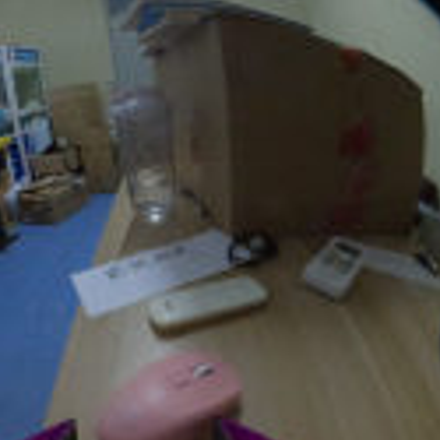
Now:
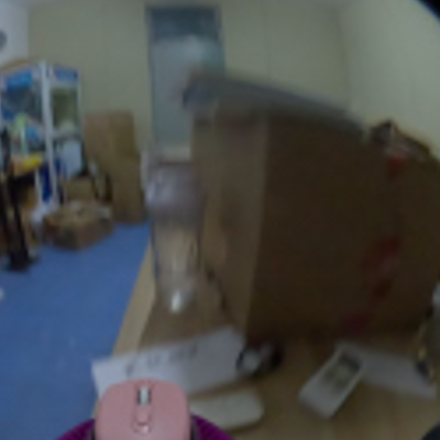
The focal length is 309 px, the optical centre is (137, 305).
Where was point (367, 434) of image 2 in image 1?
[386, 313]
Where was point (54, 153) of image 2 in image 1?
[22, 132]
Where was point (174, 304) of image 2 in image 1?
[153, 218]
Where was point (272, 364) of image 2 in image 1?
[267, 253]
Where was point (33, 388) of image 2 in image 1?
[24, 359]
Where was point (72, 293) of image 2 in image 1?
[54, 263]
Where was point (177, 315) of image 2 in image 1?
[158, 226]
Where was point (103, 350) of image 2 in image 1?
hidden
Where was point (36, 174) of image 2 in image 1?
[7, 154]
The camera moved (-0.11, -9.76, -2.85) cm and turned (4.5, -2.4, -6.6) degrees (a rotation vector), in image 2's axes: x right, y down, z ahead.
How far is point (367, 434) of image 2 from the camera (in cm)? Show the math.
In image 1: (386, 313)
Lens distortion: too large to triangulate
Estimated depth ≈ 27.1 cm
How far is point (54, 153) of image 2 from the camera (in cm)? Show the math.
In image 1: (22, 132)
Lens distortion: too large to triangulate
Estimated depth ≈ 279.1 cm
